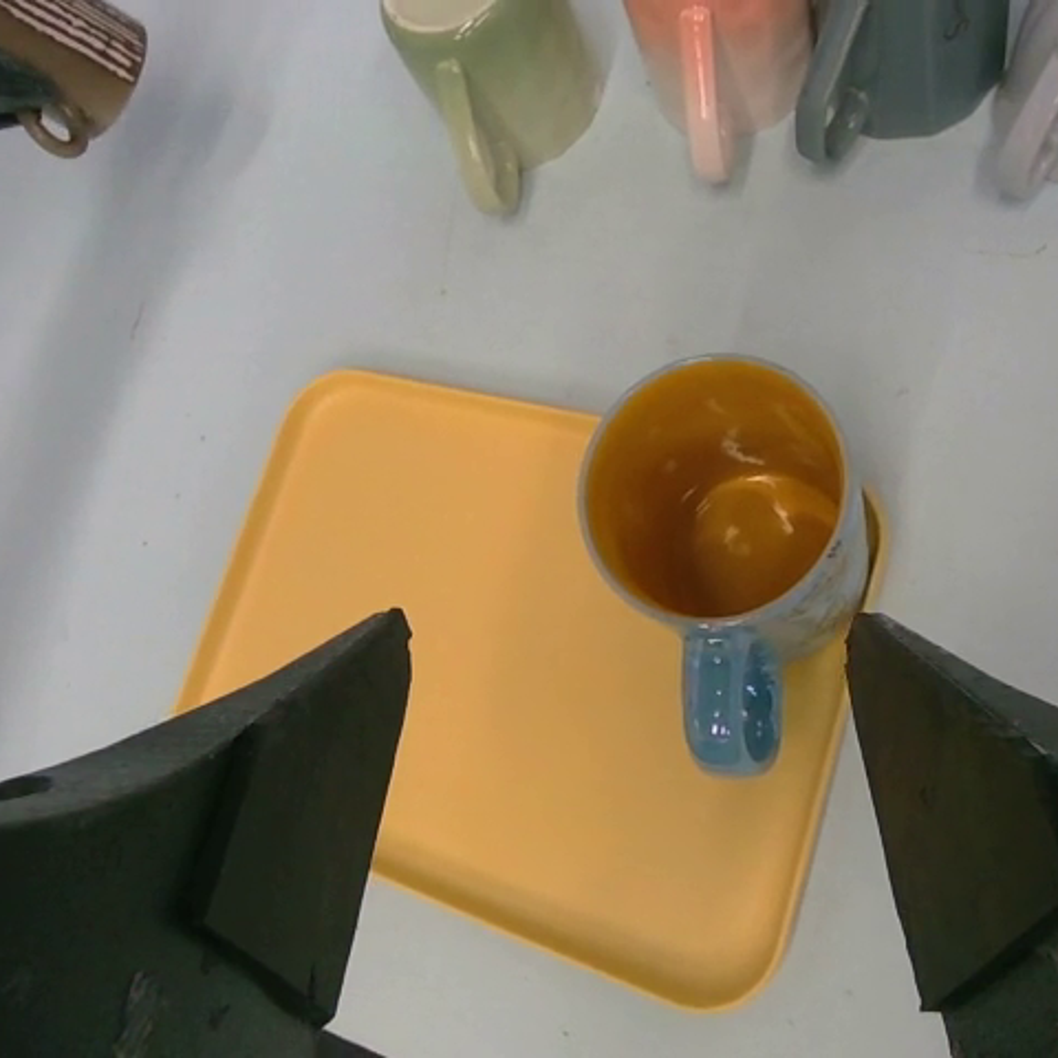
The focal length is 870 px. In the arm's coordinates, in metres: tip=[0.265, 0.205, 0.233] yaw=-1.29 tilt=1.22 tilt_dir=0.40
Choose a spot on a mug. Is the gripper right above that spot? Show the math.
Mug: at (508, 71)
Going straight down, the gripper lands at: (769, 715)
Offset right in the picture ≈ -0.107 m
Offset up in the picture ≈ 0.301 m
Picture right, in the arm's axes = (cos(yaw), sin(yaw)) = (cos(-1.29), sin(-1.29)) = (0.277, -0.961)
Picture up, in the arm's axes = (-sin(yaw), cos(yaw)) = (0.961, 0.277)
Move = offset right × picture right + offset up × picture up = -0.107 × (0.277, -0.961) + 0.301 × (0.961, 0.277) = (0.260, 0.186) m
Target = tip + move = (0.265, 0.205) + (0.260, 0.186) = (0.525, 0.391) m
Length of the move = √(0.260² + 0.186²) = 0.320 m
Lined up (within 0.02 m)? 0.320 ≥ 0.02, so no
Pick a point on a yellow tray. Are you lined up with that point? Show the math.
Yellow tray: at (552, 810)
Going straight down, the gripper lands at: (769, 715)
Offset right in the picture ≈ -0.108 m
Offset up in the picture ≈ -0.027 m
Picture right, in the arm's axes = (cos(yaw), sin(yaw)) = (cos(-1.29), sin(-1.29)) = (0.277, -0.961)
Picture up, in the arm's axes = (-sin(yaw), cos(yaw)) = (0.961, 0.277)
Move = offset right × picture right + offset up × picture up = -0.108 × (0.277, -0.961) + (-0.027) × (0.961, 0.277) = (-0.056, 0.096) m
Target = tip + move = (0.265, 0.205) + (-0.056, 0.096) = (0.209, 0.301) m
Length of the move = √((-0.056)² + 0.096²) = 0.111 m
Lined up (within 0.02 m)? 0.111 ≥ 0.02, so no
